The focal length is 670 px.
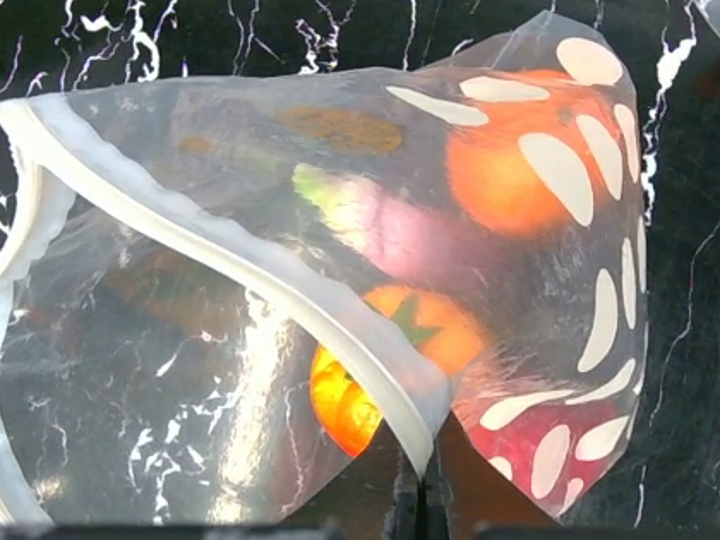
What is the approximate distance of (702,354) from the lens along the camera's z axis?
33.5 cm

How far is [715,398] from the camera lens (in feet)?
1.093

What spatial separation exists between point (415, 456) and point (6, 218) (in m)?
0.391

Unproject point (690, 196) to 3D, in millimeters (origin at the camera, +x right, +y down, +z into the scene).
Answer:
(172, -39, 338)

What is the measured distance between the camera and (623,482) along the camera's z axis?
13.51 inches

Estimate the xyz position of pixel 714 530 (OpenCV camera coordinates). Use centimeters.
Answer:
(1.8, 1.3, 3.1)

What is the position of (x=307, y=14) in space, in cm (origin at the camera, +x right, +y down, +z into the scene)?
(-2.8, -13.9, 38.3)

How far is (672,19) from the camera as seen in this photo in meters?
0.340

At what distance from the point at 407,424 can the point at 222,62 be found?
1.078ft

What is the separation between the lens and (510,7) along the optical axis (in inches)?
14.13

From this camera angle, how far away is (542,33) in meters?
0.353

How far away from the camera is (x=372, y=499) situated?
0.282ft

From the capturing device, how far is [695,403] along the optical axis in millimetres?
335

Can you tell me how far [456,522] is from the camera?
7.7 cm

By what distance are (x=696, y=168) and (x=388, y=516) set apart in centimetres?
32.0

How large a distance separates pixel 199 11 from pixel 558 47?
0.655 ft
